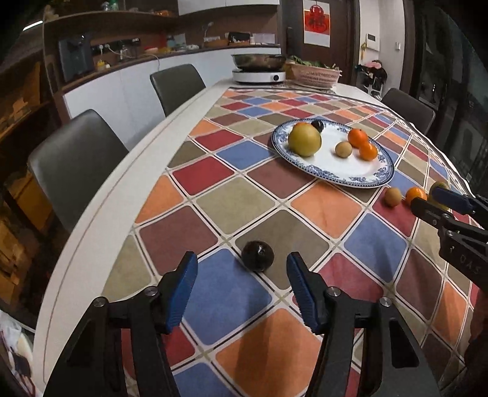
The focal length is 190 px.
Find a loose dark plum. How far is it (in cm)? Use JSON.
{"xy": [258, 256], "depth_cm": 14.5}
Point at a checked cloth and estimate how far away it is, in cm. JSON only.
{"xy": [232, 198], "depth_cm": 21.8}
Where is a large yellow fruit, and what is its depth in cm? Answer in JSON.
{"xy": [304, 139], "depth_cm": 23.9}
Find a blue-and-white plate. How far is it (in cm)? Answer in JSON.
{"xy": [351, 180], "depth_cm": 21.4}
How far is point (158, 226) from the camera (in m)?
0.20
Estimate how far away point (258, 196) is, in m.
0.22
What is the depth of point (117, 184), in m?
0.26
